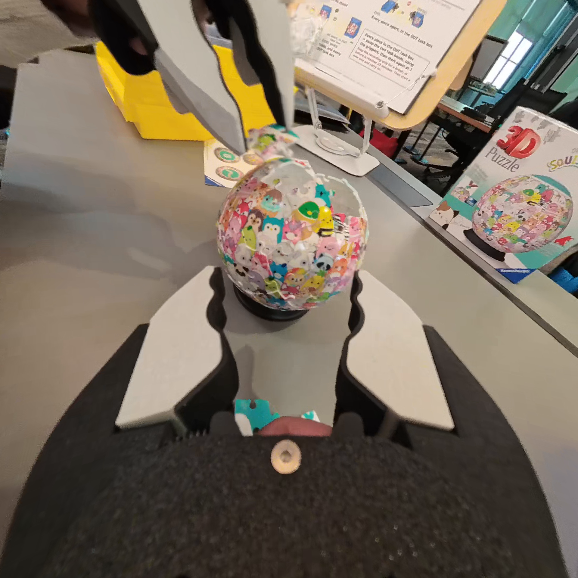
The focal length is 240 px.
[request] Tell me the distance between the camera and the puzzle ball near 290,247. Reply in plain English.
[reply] About 16.0 cm from the camera.
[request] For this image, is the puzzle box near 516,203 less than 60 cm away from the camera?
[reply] yes
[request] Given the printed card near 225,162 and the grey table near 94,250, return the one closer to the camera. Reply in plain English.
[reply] The nearer one is the grey table.
